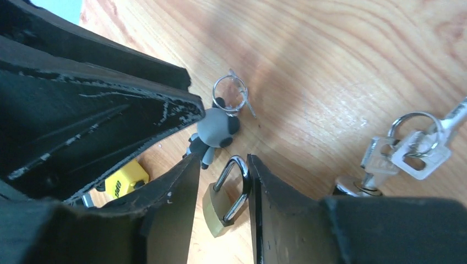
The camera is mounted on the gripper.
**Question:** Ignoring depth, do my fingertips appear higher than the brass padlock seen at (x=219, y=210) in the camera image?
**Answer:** yes

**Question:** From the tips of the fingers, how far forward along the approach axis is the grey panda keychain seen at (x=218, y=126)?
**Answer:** 1.7 cm

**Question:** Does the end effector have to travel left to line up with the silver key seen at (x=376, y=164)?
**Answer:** no

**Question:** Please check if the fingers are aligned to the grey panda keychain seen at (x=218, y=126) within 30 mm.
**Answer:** yes

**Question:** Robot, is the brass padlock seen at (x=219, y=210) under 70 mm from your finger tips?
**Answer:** yes

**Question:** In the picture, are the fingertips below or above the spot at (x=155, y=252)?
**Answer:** above

